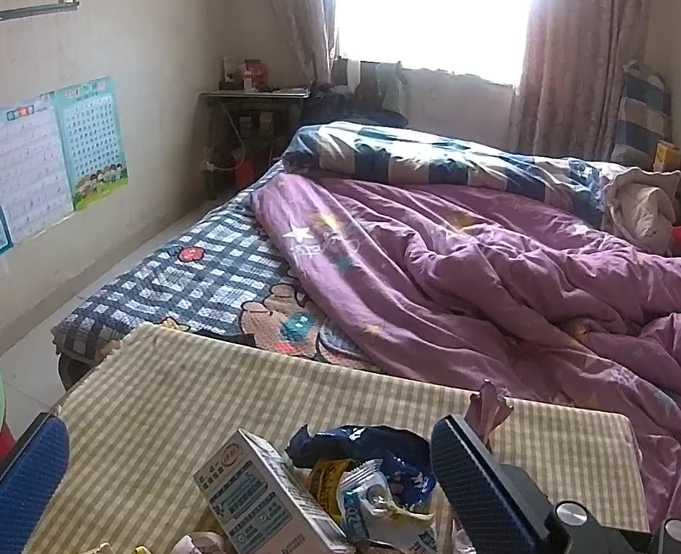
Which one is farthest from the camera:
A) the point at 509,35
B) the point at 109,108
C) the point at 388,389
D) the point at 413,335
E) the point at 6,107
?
the point at 509,35

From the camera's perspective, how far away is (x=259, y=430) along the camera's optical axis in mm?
354

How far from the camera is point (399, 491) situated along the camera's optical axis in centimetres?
29.2

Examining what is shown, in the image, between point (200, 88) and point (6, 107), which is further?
point (200, 88)

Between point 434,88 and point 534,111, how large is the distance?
652 mm

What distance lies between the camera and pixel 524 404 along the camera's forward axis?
39.9 centimetres

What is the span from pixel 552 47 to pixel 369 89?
1.207 m

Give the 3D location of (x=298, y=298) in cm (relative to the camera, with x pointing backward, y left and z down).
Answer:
(-114.2, 10.8, 5.6)

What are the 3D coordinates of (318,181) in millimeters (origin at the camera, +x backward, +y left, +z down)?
(-1688, 77, -366)

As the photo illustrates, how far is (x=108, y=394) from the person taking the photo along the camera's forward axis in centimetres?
35.9

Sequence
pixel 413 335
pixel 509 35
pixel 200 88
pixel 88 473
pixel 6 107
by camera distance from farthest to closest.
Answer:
pixel 200 88 → pixel 509 35 → pixel 6 107 → pixel 413 335 → pixel 88 473

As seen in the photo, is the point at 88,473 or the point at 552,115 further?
the point at 552,115

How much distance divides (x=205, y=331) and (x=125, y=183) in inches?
59.35

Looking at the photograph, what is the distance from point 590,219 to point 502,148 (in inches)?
53.18

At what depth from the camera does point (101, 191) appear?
1922 millimetres

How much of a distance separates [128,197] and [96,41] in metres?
0.852

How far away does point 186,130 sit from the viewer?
8.263 feet

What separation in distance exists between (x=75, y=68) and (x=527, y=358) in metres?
2.017

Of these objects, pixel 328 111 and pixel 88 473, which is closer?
pixel 88 473

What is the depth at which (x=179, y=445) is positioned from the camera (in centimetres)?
32.9

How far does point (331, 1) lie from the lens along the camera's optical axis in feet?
7.911

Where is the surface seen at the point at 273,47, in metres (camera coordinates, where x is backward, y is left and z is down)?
(-2.723, 0.392, -1.558)

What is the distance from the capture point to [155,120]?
7.251ft
